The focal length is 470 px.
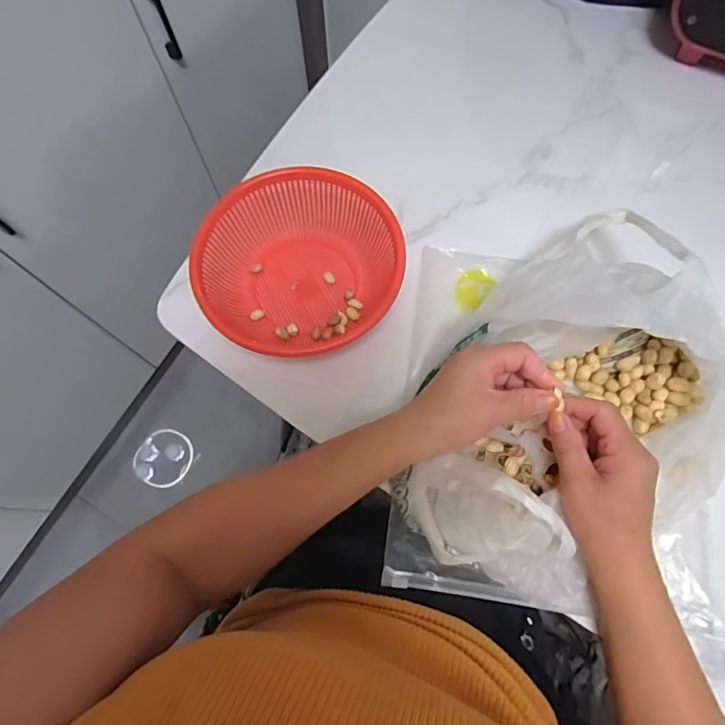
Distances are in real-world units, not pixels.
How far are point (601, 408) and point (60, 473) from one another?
42.51 inches

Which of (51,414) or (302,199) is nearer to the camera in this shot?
(302,199)

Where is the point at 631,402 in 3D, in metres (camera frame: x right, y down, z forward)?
(0.224, 0.034, 0.390)

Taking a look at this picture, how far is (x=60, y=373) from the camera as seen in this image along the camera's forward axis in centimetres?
91.4

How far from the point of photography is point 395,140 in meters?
0.509

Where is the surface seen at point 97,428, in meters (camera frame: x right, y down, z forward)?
(-0.591, 0.147, 1.040)

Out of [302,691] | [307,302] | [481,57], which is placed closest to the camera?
[302,691]

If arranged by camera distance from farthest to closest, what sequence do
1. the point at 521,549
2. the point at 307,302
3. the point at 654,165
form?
the point at 654,165 > the point at 307,302 > the point at 521,549

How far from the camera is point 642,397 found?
1.270 ft

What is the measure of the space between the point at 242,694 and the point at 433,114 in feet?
1.777

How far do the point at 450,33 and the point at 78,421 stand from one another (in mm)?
986

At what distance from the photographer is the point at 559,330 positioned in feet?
1.252

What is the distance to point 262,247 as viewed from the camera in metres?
0.461

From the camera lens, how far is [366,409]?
418 millimetres

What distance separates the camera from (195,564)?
311 mm

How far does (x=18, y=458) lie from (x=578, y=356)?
1026 millimetres

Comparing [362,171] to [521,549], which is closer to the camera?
[521,549]

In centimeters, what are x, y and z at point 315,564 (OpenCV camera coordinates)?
(-4.2, 17.9, 41.2)

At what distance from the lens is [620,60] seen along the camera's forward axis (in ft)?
1.783

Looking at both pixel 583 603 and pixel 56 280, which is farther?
pixel 56 280

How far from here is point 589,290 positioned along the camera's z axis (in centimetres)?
33.6

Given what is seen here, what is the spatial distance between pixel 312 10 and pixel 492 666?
46.71 inches

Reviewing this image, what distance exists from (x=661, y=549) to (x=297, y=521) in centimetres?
27.7
